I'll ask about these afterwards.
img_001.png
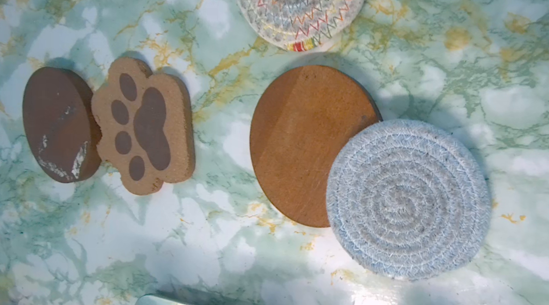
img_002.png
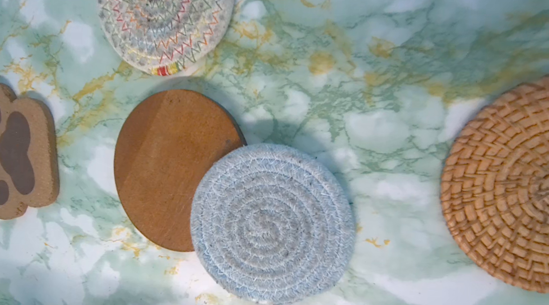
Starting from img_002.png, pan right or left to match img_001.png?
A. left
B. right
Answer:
A
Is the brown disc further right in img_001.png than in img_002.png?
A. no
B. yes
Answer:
B
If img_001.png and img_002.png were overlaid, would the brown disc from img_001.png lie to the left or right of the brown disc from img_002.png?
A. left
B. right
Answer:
B
